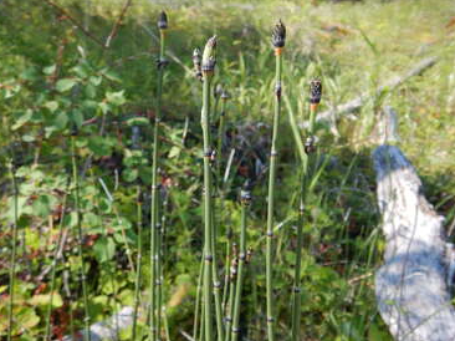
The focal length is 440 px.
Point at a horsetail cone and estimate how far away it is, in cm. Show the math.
Position in the image: (209, 56)
Edge pixels: (206, 75), (214, 35)
Size in the image = sqrt((214 - 206)**2 + (75 - 35)**2) = 41 px
Real size ~ 2.0 cm
Depth = focal length * real size / size in the image = 440 * 2.0 / 41 = 21.5 cm
